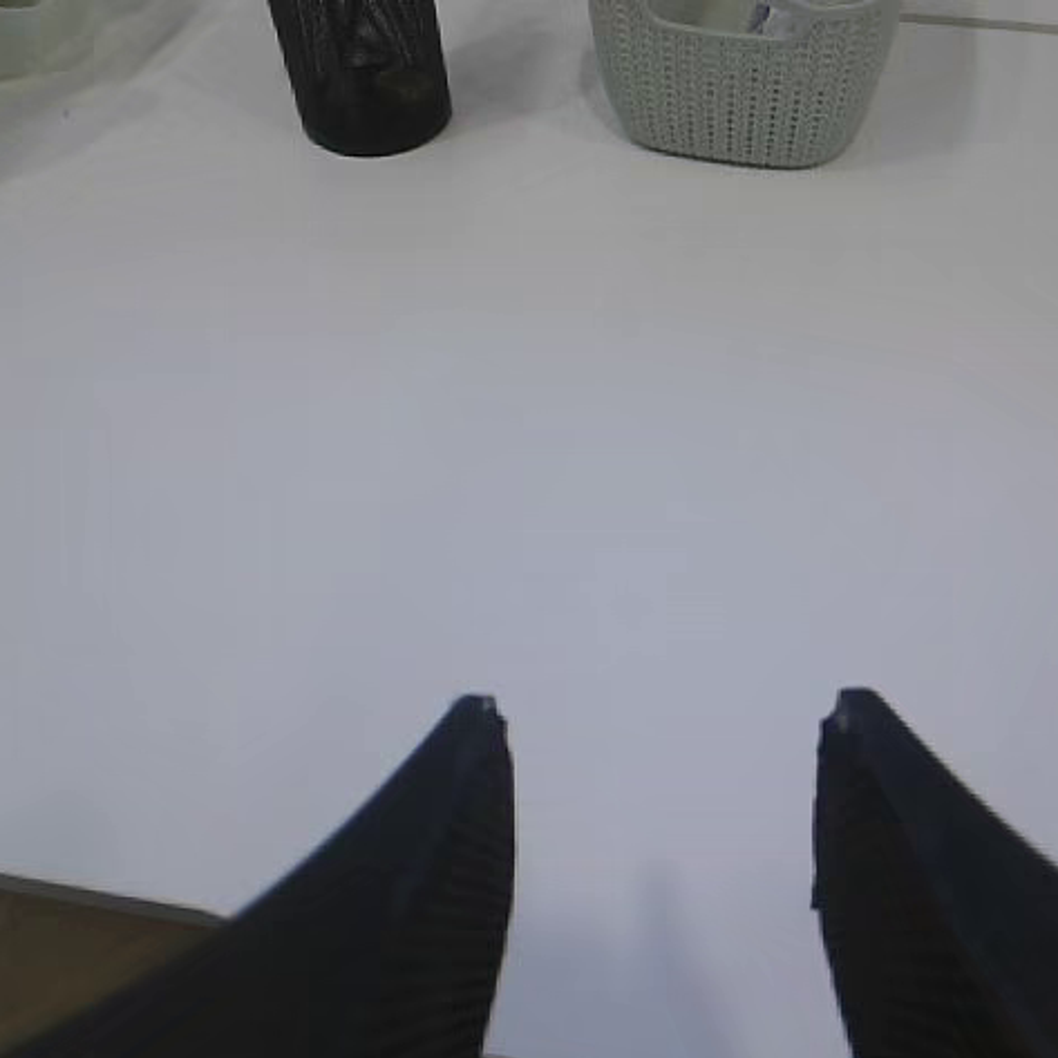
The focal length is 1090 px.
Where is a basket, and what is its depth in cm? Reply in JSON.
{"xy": [728, 83], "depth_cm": 53.4}
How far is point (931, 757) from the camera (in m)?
0.098
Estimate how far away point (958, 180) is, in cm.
56.1
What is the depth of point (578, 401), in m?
0.460
